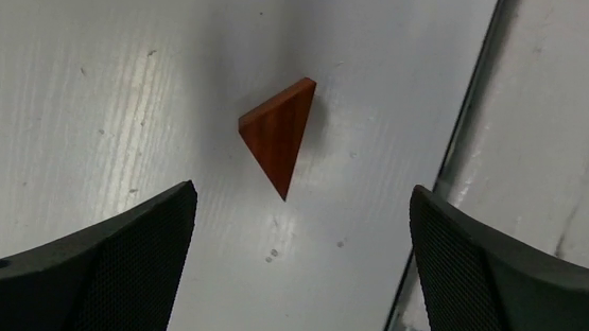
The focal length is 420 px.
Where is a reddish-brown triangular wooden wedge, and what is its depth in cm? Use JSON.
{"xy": [272, 128], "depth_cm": 19.0}
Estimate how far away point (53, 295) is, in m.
0.072
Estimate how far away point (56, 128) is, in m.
0.199
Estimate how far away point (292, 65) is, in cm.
21.2
